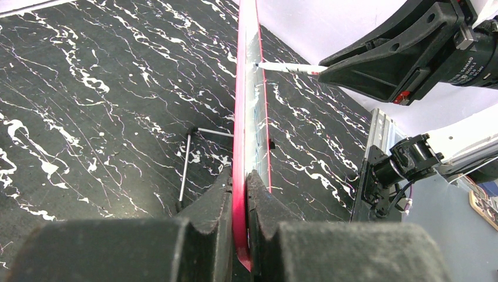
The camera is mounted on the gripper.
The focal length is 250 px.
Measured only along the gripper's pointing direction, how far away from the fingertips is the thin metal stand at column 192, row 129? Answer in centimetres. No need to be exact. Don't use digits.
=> Twenty-three centimetres
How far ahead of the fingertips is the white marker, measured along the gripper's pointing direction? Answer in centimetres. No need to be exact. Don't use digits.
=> Sixteen centimetres
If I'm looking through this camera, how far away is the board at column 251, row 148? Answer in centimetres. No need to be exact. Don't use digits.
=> Fourteen centimetres
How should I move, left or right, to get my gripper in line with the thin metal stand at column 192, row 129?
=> Left
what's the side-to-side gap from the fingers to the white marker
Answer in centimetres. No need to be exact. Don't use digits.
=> Six centimetres to the right
